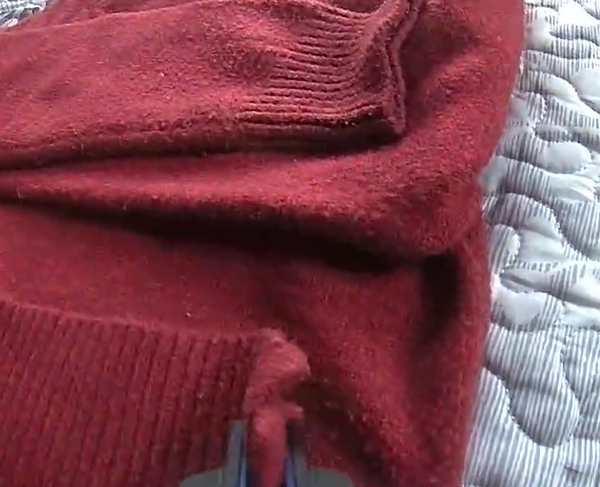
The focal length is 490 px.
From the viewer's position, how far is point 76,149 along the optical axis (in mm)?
202

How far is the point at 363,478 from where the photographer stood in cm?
11.4

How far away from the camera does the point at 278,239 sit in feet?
0.519

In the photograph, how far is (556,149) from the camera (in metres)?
0.165

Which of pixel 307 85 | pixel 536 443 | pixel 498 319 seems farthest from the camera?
pixel 307 85

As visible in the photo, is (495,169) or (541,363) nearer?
(541,363)

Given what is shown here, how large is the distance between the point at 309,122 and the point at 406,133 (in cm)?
3.9

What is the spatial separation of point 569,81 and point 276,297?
0.152 metres

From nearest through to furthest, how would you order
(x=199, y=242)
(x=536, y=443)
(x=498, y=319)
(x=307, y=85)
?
(x=536, y=443)
(x=498, y=319)
(x=199, y=242)
(x=307, y=85)

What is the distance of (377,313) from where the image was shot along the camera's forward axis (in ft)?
0.460

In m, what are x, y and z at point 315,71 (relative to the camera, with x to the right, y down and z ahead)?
(0.007, -0.074, 0.199)

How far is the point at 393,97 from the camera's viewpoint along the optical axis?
16.3 cm

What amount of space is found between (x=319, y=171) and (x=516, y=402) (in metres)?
0.097

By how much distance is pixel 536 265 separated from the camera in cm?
14.7

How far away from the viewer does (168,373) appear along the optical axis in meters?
0.136

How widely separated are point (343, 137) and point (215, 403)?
100mm

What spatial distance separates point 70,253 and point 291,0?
16.2 centimetres

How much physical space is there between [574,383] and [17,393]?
6.99 inches

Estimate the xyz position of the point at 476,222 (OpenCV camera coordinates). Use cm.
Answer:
(5.7, -0.8, 15.1)

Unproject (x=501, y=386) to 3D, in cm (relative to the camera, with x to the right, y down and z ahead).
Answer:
(6.0, 4.0, 13.1)

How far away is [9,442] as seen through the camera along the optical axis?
0.420 feet

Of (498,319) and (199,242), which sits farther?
(199,242)
